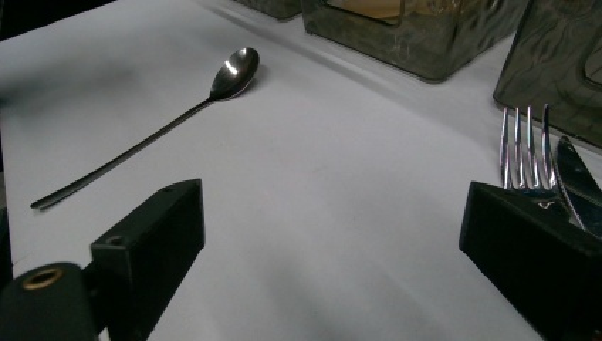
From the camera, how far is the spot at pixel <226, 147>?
about 203 millimetres

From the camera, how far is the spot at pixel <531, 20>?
about 148 millimetres

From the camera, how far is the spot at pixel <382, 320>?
about 120 millimetres

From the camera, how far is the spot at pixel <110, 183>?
about 198 millimetres

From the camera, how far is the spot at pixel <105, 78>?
about 298 millimetres

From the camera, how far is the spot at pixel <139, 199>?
about 185 millimetres

